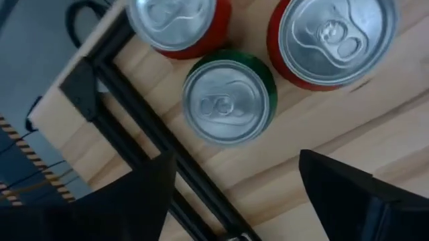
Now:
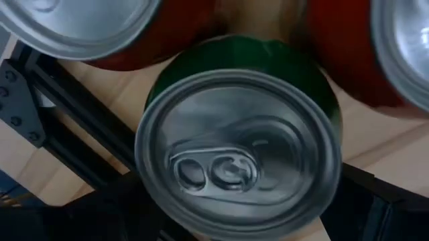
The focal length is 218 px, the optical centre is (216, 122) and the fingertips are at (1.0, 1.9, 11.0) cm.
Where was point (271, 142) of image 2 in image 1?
[240, 93]
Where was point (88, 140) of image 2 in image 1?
[124, 120]
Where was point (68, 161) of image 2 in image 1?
[108, 133]
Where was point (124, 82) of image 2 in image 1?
[159, 78]
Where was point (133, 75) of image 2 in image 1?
[166, 74]
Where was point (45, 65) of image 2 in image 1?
[107, 63]
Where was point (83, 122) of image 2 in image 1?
[125, 104]
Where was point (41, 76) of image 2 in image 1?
[104, 69]
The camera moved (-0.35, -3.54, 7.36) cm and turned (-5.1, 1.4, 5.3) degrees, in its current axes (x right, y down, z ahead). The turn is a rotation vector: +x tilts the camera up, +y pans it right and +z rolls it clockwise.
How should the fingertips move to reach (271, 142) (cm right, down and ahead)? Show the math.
In image 1: (240, 93)
Lens distortion: small
With the camera's turn undone = (240, 93) rotated by (5.1, -1.4, -5.3) degrees = (231, 71)
Parallax in y = 71 - 142 = -71 px
Pixels from centre = 71 - 122 = -51 px
Depth = (focal length × move down - pixels from centre × move ahead) / parallax = (218 × (-3.54) - (-51) × 7.36) / (-71) = (-771.72 - (-375.36)) / (-71) = -396.36 / (-71) = 5.6 cm
Right of the camera = (x - centre x) × depth / focal length = (271 - 216) × 5.6 / 218 = 1.4 cm
Down from the camera = (y - centre y) × depth / focal length = (142 - 122) × 5.6 / 218 = 0.5 cm
Offset = (right, down, depth) - fingertips = (1.4, 0.5, 5.6) - (1.0, 1.9, 11.0) = (0.4, -1.4, -5.4) cm
Is that point where the fingertips would close? no
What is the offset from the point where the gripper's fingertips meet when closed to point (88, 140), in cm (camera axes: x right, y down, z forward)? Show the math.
In image 1: (124, 120)
Lens distortion: small
With the camera's turn undone = (124, 120) rotated by (5.1, -1.4, -5.3) degrees = (117, 109)
Parallax in y = 109 - 140 = -31 px
Pixels from centre = 109 - 122 = -13 px
Depth = (focal length × move down - pixels from centre × move ahead) / parallax = (218 × (-3.54) - (-13) × 7.36) / (-31) = (-771.72 - (-95.68)) / (-31) = -676.04 / (-31) = 21.8 cm
Right of the camera = (x - centre x) × depth / focal length = (88 - 216) × 21.8 / 218 = -12.8 cm
Down from the camera = (y - centre y) × depth / focal length = (140 - 122) × 21.8 / 218 = 1.8 cm
Offset = (right, down, depth) - fingertips = (-12.8, 1.8, 21.8) - (1.0, 1.9, 11.0) = (-13.8, -0.1, 10.8) cm
Is that point where the fingertips would close? no
